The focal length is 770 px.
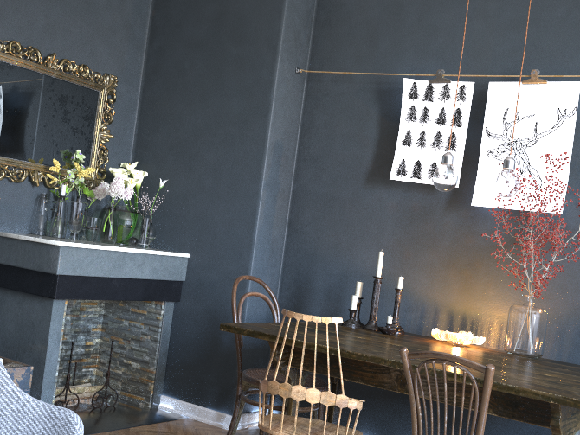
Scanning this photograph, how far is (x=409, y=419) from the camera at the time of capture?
4129mm

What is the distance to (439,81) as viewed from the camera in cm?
413

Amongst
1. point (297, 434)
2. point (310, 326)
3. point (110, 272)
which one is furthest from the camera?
point (110, 272)

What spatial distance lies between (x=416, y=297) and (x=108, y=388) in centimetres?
207

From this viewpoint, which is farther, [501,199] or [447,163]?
[501,199]

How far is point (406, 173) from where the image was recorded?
4188mm

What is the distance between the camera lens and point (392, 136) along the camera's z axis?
4.37 meters

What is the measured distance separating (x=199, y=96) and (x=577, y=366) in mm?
2705

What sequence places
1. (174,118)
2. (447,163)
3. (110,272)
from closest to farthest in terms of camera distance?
(447,163), (110,272), (174,118)

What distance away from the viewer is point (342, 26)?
4.63 metres

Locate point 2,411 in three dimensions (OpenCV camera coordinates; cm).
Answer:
(-78, 52, 204)

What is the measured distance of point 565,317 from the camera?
374 cm

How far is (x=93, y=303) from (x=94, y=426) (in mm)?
1008

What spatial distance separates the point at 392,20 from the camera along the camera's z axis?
175 inches

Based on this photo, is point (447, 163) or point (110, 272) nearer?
point (447, 163)

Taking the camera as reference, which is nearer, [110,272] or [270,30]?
[110,272]

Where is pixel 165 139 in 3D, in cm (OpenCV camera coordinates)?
(-80, -50, 493)

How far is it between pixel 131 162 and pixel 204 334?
4.25 feet

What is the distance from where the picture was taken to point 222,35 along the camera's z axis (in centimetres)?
475

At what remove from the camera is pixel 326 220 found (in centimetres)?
455

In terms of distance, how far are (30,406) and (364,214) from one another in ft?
8.74

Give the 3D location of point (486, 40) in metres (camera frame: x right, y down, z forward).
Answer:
(1.04, -0.94, 4.12)

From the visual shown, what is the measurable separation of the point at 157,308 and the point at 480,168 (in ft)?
6.86
